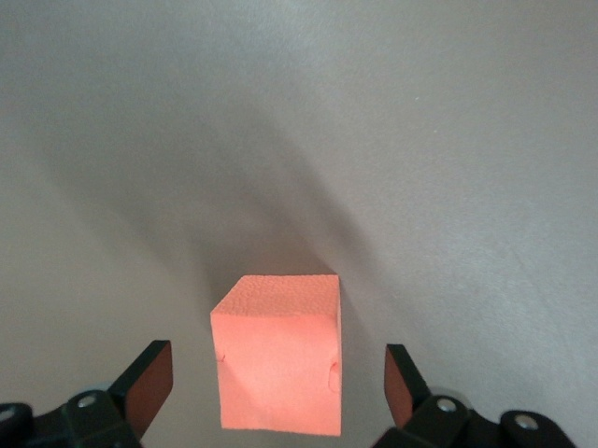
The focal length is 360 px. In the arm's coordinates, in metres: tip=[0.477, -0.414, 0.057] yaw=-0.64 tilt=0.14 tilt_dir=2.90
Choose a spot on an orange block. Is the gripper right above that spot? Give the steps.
Orange block: at (278, 359)
Where the gripper would land: (279, 364)
Error right in the image ≈ 0.001 m
Error up in the image ≈ 0.006 m
Image right, in the arm's axes = (cos(yaw), sin(yaw)) = (cos(-0.64), sin(-0.64)) = (0.802, -0.597)
Image up, in the arm's axes = (-sin(yaw), cos(yaw)) = (0.597, 0.802)
Move = error right × image right + error up × image up = 0.001 × (0.802, -0.597) + 0.006 × (0.597, 0.802) = (0.004, 0.004) m
New position = tip + move = (0.477, -0.414) + (0.004, 0.004) = (0.481, -0.410) m
Length of the move = √(0.004² + 0.004²) = 0.006 m
Lined up (within 0.02 m)? 0.006 < 0.02, so yes
